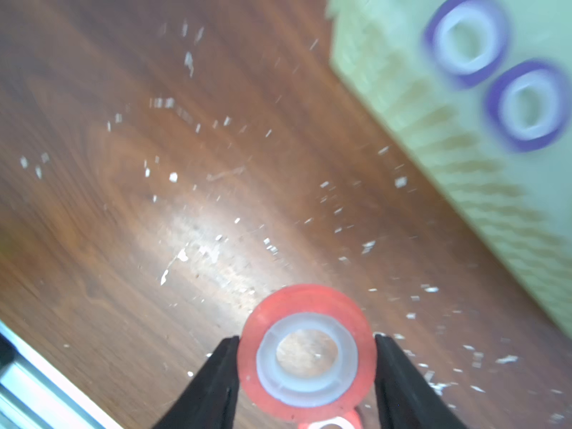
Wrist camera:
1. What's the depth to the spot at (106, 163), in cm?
Estimated at 17.8 centimeters.
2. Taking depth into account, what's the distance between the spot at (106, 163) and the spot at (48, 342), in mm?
approx 134 millimeters
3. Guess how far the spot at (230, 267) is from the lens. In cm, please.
Maybe 18.1 centimeters.
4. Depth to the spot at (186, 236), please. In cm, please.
I'd say 18.0 centimeters.
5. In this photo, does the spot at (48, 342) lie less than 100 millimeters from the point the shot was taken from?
No
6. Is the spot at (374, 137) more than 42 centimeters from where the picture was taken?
No
